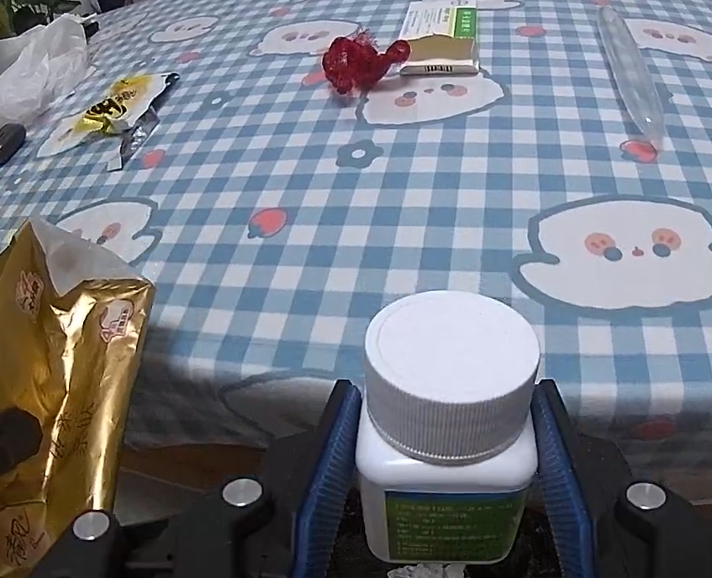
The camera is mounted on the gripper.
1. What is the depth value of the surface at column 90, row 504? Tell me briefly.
The camera is separated from the surface at column 90, row 504 by 17.0 cm.
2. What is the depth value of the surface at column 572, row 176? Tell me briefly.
The camera is separated from the surface at column 572, row 176 by 26.9 cm.
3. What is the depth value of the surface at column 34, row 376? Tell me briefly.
The camera is separated from the surface at column 34, row 376 by 18.7 cm.
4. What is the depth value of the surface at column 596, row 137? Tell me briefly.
The camera is separated from the surface at column 596, row 137 by 28.8 cm.
